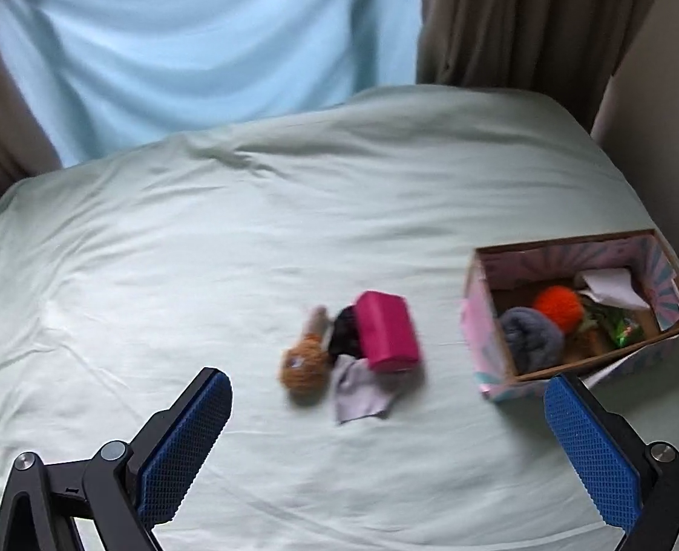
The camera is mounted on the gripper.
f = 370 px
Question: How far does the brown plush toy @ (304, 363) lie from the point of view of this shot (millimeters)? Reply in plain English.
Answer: The distance from the camera to the brown plush toy @ (304, 363) is 459 millimeters.

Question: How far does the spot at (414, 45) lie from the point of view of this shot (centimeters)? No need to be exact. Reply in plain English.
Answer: The spot at (414, 45) is at a depth of 83 centimeters.

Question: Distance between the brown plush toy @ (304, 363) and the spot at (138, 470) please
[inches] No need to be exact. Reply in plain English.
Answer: distance from the brown plush toy @ (304, 363) to the spot at (138, 470) is roughly 16 inches

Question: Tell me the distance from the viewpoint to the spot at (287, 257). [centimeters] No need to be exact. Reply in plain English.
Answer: In camera coordinates, the spot at (287, 257) has a depth of 59 centimeters.

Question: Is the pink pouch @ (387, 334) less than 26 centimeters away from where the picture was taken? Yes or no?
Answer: no

